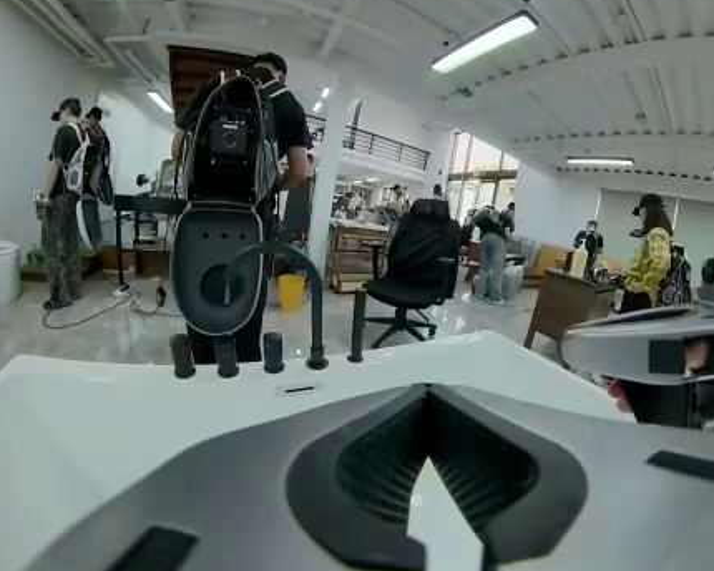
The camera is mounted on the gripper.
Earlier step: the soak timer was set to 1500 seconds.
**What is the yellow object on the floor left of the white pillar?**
It is a yellow bucket or bin.

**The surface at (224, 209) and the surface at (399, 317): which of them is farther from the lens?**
The surface at (399, 317).

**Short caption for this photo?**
Gripper over a white tub in a busy workshop

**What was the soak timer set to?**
It was set to 1500 seconds.

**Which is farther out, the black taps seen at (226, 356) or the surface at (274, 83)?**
That would be the surface at (274, 83).

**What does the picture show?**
A gripper is held over a white basin with black fixtures, in a large bright room where several people wearing backpacks stand around.

